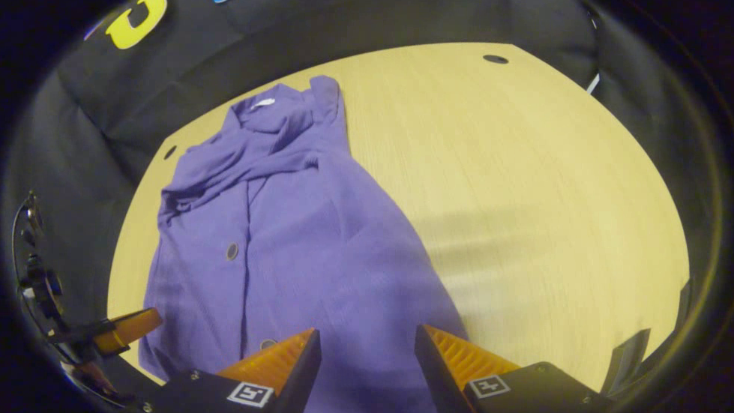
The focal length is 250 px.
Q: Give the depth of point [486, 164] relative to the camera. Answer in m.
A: It's about 0.226 m away.
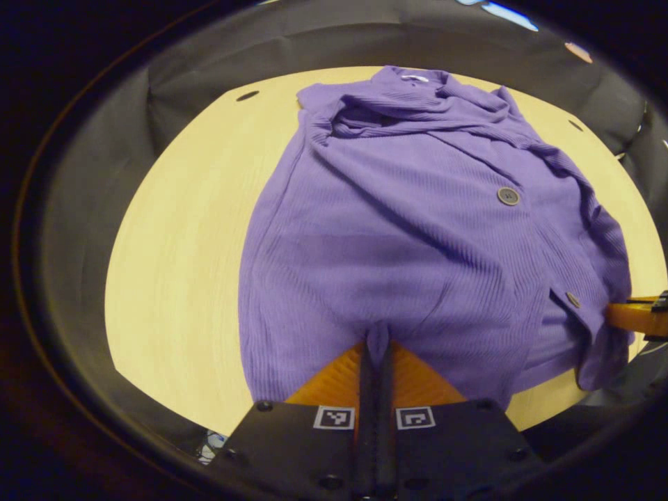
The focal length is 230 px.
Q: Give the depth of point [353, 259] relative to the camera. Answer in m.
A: It's about 0.172 m away.
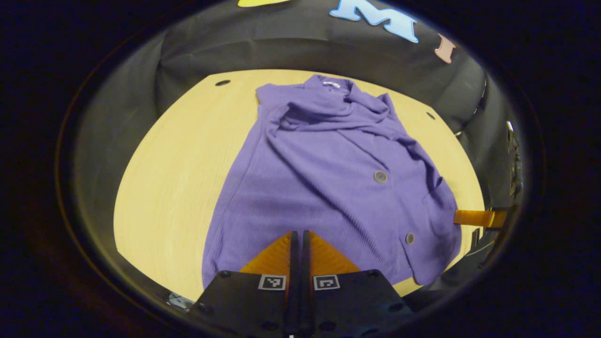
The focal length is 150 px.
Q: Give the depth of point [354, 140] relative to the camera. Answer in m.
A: It's about 0.269 m away.
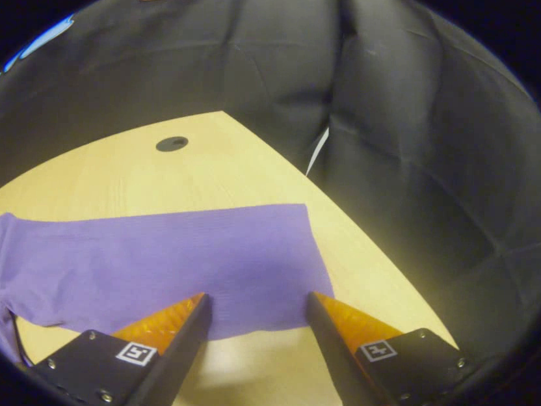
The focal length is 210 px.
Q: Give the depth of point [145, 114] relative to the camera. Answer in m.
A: It's about 0.333 m away.
